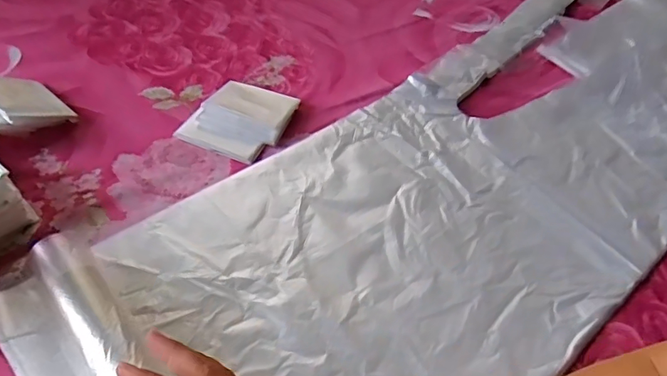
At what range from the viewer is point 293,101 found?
0.519 m

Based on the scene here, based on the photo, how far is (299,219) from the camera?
1.399 feet

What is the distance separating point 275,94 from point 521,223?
28.4 centimetres

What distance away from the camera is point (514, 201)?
45.7 centimetres

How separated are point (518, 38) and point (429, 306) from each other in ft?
1.361

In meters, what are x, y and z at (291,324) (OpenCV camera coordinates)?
(-0.032, 0.104, 0.361)

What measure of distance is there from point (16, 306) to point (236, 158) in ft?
0.710

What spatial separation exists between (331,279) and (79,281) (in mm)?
182

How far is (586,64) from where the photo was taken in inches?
23.15

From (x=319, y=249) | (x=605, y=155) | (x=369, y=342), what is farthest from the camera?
(x=605, y=155)

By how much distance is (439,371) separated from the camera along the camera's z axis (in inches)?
13.48

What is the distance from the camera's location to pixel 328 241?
41.4 centimetres

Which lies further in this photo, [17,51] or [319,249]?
[17,51]

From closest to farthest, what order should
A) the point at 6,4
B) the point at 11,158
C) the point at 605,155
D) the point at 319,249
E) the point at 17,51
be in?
1. the point at 319,249
2. the point at 11,158
3. the point at 605,155
4. the point at 17,51
5. the point at 6,4

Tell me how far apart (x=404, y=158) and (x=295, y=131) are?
0.116 m

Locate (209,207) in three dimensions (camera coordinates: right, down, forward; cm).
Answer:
(-11.0, 1.8, 42.7)

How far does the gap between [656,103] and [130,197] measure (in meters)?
0.573

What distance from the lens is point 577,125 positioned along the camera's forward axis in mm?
533

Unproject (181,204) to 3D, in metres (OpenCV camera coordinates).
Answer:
(-0.133, 0.015, 0.426)

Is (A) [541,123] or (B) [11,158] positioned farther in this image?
(A) [541,123]

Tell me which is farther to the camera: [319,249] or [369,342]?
[319,249]

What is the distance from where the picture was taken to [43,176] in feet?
1.455

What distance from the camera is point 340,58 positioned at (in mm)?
592
